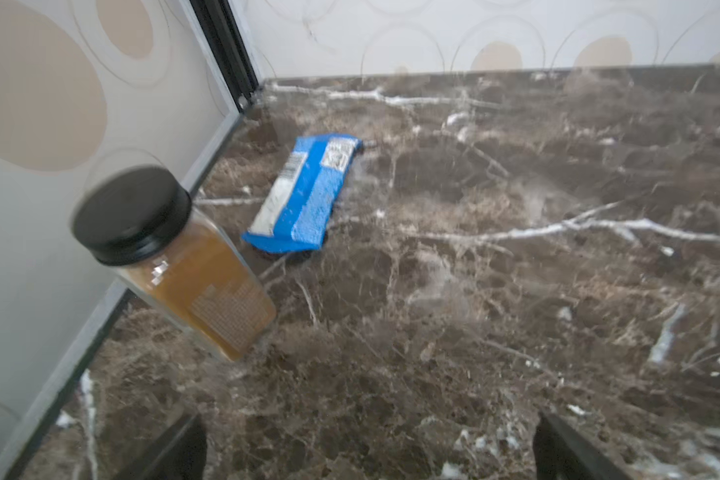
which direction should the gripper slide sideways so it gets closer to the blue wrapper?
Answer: left
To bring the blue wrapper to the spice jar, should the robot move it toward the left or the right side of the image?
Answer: left
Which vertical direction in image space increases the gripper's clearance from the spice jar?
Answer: down
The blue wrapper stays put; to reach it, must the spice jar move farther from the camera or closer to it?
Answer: farther
